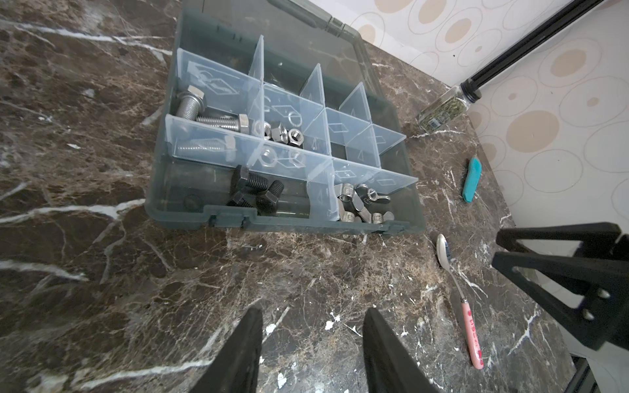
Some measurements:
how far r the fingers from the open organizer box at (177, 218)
Something like 0.113 m.

